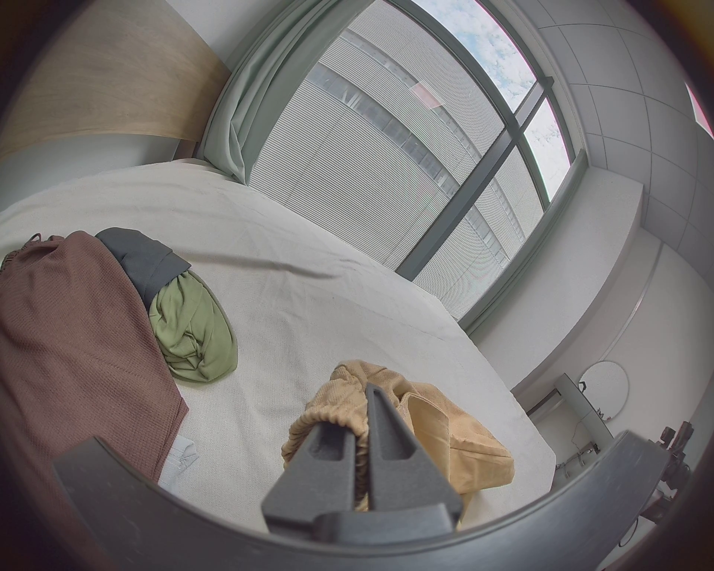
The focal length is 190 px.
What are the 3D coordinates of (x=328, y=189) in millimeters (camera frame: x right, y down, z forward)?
(-165, -581, 1081)

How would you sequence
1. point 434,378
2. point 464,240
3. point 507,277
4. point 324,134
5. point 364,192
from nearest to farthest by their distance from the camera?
point 434,378
point 324,134
point 364,192
point 464,240
point 507,277

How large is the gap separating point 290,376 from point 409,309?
68.2 centimetres

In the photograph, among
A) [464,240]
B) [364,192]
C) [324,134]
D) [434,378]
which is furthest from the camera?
[464,240]

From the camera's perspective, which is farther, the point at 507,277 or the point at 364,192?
the point at 507,277

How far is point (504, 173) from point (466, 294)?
47.27 inches

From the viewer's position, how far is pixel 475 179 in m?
1.23

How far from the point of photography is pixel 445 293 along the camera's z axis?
5.623ft

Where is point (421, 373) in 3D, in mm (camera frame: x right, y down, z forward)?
(168, 222, 455)

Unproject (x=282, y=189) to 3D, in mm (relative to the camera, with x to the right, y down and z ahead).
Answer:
(-421, -557, 1002)

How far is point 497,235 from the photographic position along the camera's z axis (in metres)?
1.52

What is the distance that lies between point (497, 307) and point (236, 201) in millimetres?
2303

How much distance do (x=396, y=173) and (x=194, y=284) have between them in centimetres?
127.7

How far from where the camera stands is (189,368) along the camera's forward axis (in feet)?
0.52

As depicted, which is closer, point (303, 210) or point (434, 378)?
point (434, 378)

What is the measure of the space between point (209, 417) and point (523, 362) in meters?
2.20

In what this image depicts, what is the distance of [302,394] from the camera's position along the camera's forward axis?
23.5cm

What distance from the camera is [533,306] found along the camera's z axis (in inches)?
57.97

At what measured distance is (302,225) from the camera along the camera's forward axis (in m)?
0.90

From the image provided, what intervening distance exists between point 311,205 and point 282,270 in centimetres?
80.0

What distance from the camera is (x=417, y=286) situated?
1.53 m

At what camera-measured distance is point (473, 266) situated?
163.1 centimetres

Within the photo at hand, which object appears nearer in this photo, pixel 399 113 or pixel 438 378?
pixel 438 378
